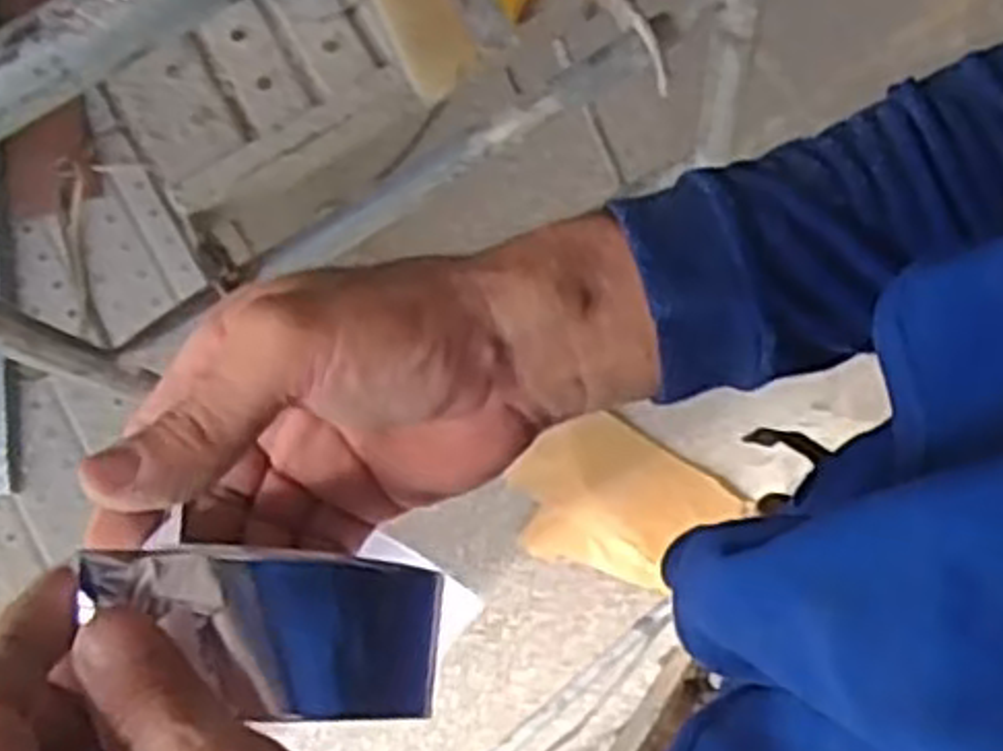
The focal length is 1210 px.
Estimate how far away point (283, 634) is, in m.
0.346
